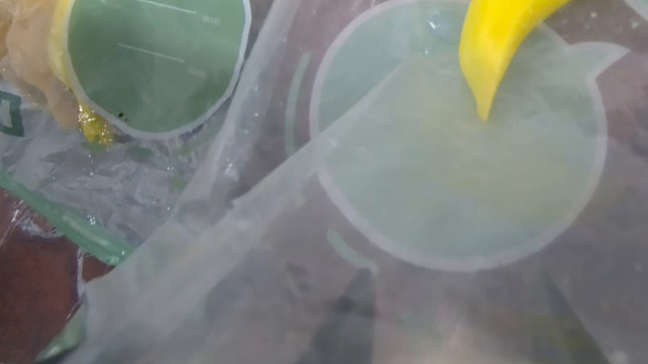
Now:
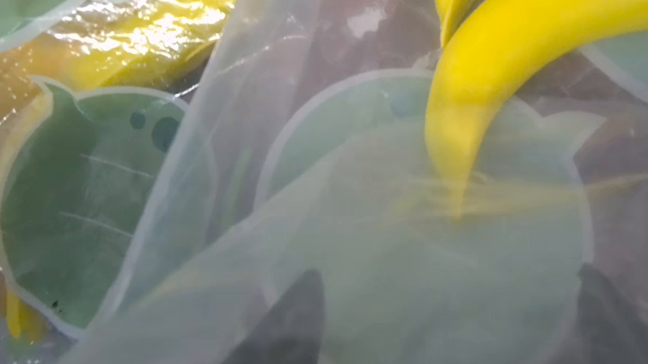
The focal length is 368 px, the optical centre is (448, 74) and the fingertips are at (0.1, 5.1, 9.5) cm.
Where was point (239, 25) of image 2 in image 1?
out of view
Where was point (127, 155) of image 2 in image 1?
out of view
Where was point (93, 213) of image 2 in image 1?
[145, 44]
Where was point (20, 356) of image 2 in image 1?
[97, 155]
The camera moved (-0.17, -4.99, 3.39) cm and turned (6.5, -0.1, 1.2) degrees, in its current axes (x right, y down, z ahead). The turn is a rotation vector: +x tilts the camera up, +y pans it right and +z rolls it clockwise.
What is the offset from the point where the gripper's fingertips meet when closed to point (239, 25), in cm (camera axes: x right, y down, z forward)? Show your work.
Match in image 1: out of view, so can't triangulate
Depth ≈ 18.2 cm
Right of the camera = (x − centre x) × depth ÷ focal length = (239 − 448) × 18.2 ÷ 368 = -10.3 cm
Down from the camera = (y − centre y) × depth ÷ focal length = (25 − 74) × 18.2 ÷ 368 = -2.4 cm
Offset = (right, down, depth) − fingertips = (-10.3, -2.4, 18.2) − (0.1, 5.1, 9.5) = (-10.4, -7.5, 8.7) cm
Between the fingers? no
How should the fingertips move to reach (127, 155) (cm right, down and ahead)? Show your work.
Match in image 1: out of view, so can't triangulate
Depth ≈ 17.4 cm
Right of the camera ≈ -15.2 cm
Down from the camera ≈ 3.6 cm
Offset = (right, down, depth) − fingertips = (-15.2, 3.6, 17.4) − (0.1, 5.1, 9.5) = (-15.3, -1.5, 7.9) cm
Between the fingers? no
